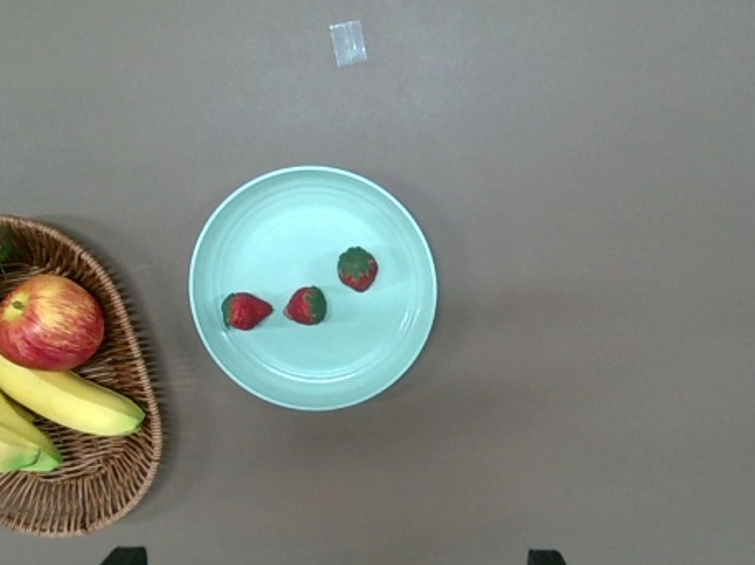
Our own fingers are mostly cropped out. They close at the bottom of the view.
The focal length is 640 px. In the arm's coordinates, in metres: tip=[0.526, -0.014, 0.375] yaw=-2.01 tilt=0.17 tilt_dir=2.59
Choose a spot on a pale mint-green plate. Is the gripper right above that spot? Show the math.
Pale mint-green plate: pixel (278, 235)
Spot straight below the gripper: (376, 281)
Error right in the image ≈ -0.078 m
Error up in the image ≈ 0.039 m
Image right, in the arm's axes = (cos(yaw), sin(yaw)) = (cos(-2.01), sin(-2.01)) = (-0.425, -0.905)
Image up, in the arm's axes = (-sin(yaw), cos(yaw)) = (0.905, -0.425)
Move = error right × image right + error up × image up = -0.078 × (-0.425, -0.905) + 0.039 × (0.905, -0.425) = (0.068, 0.054) m
Goal = tip + move = (0.526, -0.014) + (0.068, 0.054) = (0.594, 0.040) m
Distance to move = √(0.068² + 0.054²) = 0.087 m
Lined up (within 0.02 m)? 0.087 ≥ 0.02, so no
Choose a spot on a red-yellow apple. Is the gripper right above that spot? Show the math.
Red-yellow apple: pixel (50, 321)
Spot straight below the gripper: (376, 281)
Error right in the image ≈ -0.237 m
Error up in the image ≈ -0.012 m
Image right, in the arm's axes = (cos(yaw), sin(yaw)) = (cos(-2.01), sin(-2.01)) = (-0.425, -0.905)
Image up, in the arm's axes = (-sin(yaw), cos(yaw)) = (0.905, -0.425)
Move = error right × image right + error up × image up = -0.237 × (-0.425, -0.905) + (-0.012) × (0.905, -0.425) = (0.090, 0.220) m
Goal = tip + move = (0.526, -0.014) + (0.090, 0.220) = (0.616, 0.206) m
Distance to move = √(0.090² + 0.220²) = 0.238 m
Lined up (within 0.02 m)? 0.238 ≥ 0.02, so no
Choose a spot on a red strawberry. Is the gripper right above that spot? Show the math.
Red strawberry: pixel (245, 309)
Spot straight below the gripper: (376, 281)
Error right in the image ≈ -0.103 m
Error up in the image ≈ -0.016 m
Image right, in the arm's axes = (cos(yaw), sin(yaw)) = (cos(-2.01), sin(-2.01)) = (-0.425, -0.905)
Image up, in the arm's axes = (-sin(yaw), cos(yaw)) = (0.905, -0.425)
Move = error right × image right + error up × image up = -0.103 × (-0.425, -0.905) + (-0.016) × (0.905, -0.425) = (0.029, 0.100) m
Goal = tip + move = (0.526, -0.014) + (0.029, 0.100) = (0.555, 0.086) m
Distance to move = √(0.029² + 0.100²) = 0.104 m
Lined up (within 0.02 m)? 0.104 ≥ 0.02, so no
